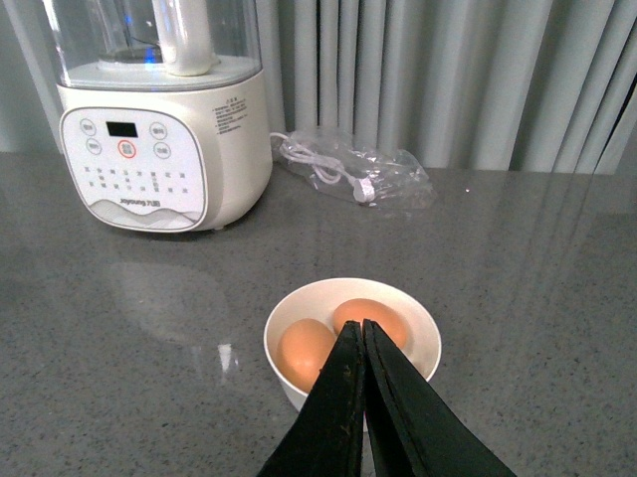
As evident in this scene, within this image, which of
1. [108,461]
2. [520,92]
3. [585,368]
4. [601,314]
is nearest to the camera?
[108,461]

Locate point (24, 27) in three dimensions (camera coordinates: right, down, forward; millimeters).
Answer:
(-440, -323, 586)

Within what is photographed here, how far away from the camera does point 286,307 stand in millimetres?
294

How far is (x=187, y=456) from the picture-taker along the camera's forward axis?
9.58 inches

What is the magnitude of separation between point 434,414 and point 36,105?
33.11 inches

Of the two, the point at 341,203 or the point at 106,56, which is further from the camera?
the point at 341,203

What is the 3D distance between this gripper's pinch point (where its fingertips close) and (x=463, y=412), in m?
0.215

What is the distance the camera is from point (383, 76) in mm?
589

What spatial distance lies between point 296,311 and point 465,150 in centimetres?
49.7

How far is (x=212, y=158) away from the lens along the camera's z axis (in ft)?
1.297

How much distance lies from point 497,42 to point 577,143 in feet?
0.679

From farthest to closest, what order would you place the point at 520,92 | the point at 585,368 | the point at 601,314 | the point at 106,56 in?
the point at 520,92 > the point at 106,56 > the point at 601,314 > the point at 585,368

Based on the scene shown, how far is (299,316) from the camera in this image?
0.991 feet

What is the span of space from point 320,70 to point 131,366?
47.7 centimetres

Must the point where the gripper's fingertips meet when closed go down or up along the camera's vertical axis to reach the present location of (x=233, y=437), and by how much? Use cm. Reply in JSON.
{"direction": "down", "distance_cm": 10.3}

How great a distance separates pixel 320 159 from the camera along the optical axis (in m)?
0.583

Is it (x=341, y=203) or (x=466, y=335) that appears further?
(x=341, y=203)

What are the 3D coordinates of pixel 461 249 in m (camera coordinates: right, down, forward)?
(0.160, 0.007, 0.447)

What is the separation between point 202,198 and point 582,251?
0.423 meters

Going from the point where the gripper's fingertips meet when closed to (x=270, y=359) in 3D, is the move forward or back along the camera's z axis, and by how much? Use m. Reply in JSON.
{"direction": "forward", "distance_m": 0.148}

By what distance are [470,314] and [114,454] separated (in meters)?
0.293

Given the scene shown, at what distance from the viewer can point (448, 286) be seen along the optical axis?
390 millimetres

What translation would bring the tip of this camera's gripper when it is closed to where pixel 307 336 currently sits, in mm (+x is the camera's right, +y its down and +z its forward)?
(-16, 41, 172)

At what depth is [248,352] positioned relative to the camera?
31.6cm

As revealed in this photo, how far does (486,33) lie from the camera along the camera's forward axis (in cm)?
56.3

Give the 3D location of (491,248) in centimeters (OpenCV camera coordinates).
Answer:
(19.5, 0.6, 44.9)
